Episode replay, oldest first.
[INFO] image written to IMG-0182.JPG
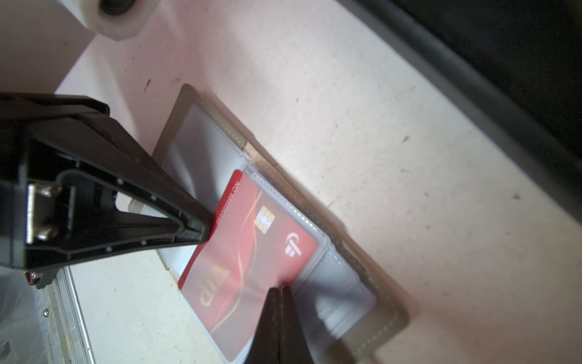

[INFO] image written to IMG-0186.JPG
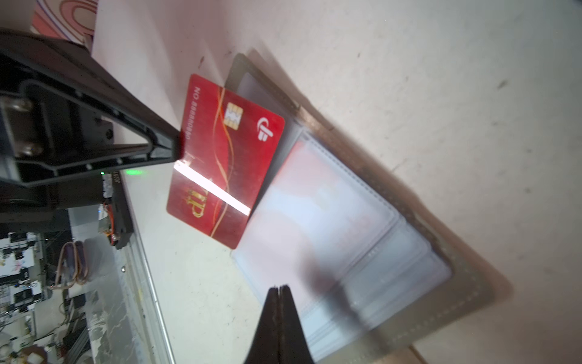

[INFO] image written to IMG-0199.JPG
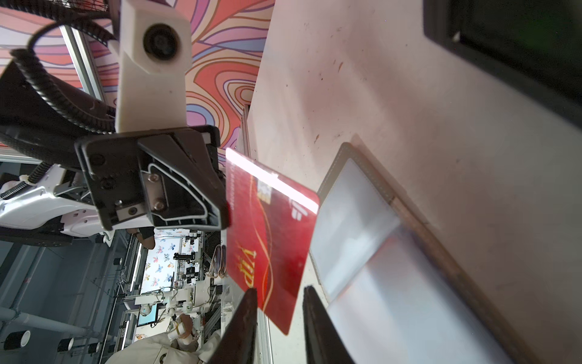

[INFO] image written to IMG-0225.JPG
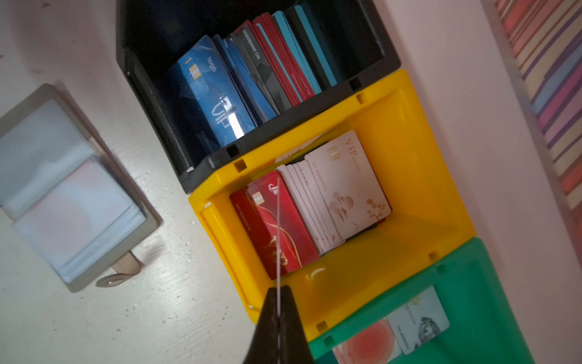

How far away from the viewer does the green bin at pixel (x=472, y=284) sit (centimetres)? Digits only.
14.5

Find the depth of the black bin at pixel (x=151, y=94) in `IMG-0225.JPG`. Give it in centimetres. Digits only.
15.9

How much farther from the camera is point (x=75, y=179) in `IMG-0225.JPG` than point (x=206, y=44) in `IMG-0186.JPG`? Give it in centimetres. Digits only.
3.0

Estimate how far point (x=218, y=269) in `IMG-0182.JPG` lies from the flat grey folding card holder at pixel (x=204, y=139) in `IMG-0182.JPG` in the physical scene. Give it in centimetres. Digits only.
7.1

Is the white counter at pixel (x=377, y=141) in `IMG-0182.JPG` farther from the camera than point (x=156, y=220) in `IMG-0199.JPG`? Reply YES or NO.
NO

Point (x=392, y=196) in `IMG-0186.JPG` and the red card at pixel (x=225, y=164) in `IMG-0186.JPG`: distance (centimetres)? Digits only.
8.6

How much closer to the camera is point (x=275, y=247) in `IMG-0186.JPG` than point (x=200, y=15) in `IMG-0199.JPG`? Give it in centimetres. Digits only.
32.8

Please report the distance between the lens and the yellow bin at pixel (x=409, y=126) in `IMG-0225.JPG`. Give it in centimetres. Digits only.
13.8

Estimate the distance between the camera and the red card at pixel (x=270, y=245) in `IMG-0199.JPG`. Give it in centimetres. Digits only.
10.0

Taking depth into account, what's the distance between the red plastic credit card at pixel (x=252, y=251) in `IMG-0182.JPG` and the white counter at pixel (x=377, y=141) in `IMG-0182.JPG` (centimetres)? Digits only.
7.6

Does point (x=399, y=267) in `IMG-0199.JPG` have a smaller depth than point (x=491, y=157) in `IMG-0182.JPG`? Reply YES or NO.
NO

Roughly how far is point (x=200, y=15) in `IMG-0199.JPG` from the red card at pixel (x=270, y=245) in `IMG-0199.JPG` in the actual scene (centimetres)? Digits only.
52.9

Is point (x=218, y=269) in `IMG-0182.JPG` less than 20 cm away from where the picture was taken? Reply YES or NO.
YES

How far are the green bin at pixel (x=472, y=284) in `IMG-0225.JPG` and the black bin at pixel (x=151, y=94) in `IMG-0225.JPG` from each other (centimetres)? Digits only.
27.2

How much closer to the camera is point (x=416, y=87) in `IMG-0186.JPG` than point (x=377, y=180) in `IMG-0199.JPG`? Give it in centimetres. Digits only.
5.7

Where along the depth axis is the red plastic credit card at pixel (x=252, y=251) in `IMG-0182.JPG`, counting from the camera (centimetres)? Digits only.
10.5

